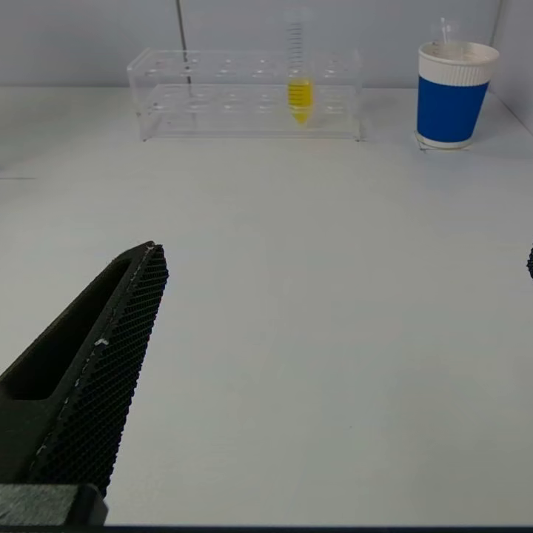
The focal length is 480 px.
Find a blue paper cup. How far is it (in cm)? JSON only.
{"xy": [457, 64], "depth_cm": 44.1}
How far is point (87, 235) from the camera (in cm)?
37.6
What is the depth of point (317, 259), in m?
0.352
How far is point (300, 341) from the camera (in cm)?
28.9
